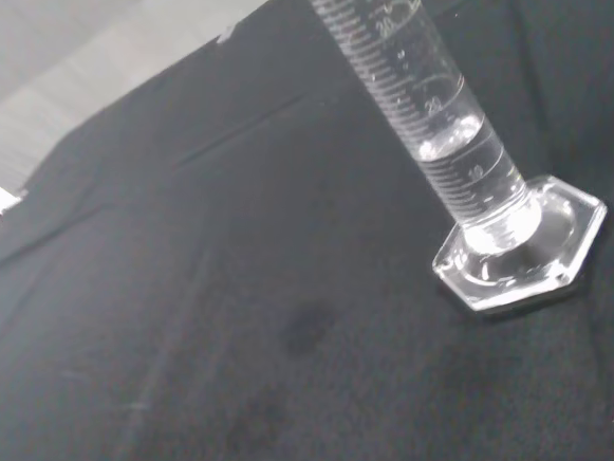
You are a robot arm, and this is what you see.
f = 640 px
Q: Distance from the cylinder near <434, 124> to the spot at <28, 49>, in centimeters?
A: I'd say 193.0 centimeters.
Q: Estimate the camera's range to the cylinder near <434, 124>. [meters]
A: That's 0.200 meters.
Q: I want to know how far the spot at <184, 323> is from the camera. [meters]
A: Somewhere near 0.345 meters.
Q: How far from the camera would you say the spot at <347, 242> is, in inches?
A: 12.1 inches.
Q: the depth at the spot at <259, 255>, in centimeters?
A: It's roughly 34.9 centimeters from the lens.
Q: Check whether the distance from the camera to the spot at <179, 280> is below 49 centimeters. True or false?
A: true
